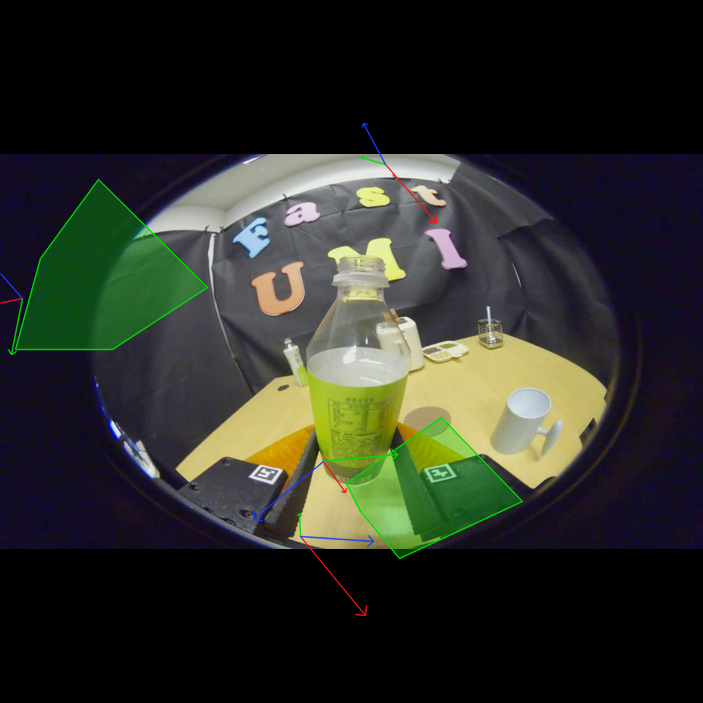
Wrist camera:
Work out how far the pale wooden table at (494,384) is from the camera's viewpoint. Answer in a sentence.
In this image, the depth of the pale wooden table at (494,384) is roughly 12.8 inches.
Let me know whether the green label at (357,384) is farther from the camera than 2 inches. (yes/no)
Yes
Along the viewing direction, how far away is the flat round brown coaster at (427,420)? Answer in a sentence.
The flat round brown coaster at (427,420) is at a depth of 11.7 inches.
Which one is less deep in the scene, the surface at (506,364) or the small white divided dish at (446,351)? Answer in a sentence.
Out of the surface at (506,364) and the small white divided dish at (446,351), closest to the camera is the surface at (506,364).
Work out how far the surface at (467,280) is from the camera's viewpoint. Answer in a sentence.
Looking through the camera, the surface at (467,280) is about 26.8 inches away.
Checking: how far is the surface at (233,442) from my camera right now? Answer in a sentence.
In camera coordinates, the surface at (233,442) has a depth of 12.5 inches.
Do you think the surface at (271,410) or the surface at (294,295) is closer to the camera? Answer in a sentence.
Of the surface at (271,410) and the surface at (294,295), the camera is closer to the surface at (271,410).
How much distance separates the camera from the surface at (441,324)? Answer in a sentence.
The z-distance from the camera to the surface at (441,324) is 30.0 inches.
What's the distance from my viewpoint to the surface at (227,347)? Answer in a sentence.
Looking through the camera, the surface at (227,347) is about 30.0 inches away.
